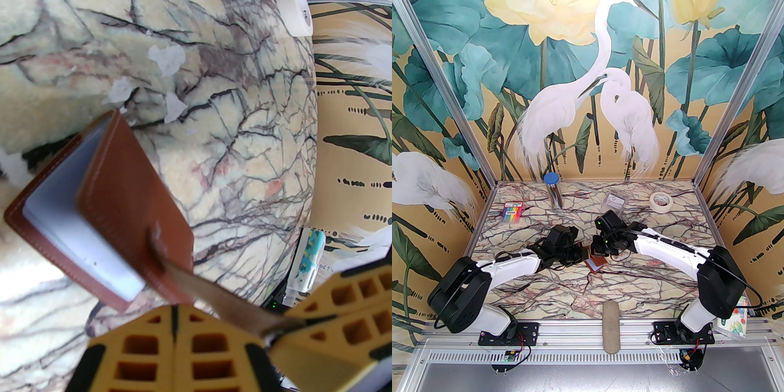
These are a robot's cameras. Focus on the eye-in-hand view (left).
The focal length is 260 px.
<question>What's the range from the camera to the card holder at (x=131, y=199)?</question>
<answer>10.3 centimeters.</answer>
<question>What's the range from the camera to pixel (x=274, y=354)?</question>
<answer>7.6 centimeters.</answer>
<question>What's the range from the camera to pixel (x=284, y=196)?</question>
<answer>39.2 centimeters.</answer>
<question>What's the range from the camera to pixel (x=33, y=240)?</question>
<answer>9.7 centimeters.</answer>
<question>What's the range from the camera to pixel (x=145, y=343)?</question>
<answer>6.9 centimeters.</answer>
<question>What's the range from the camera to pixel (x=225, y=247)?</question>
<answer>26.0 centimeters.</answer>
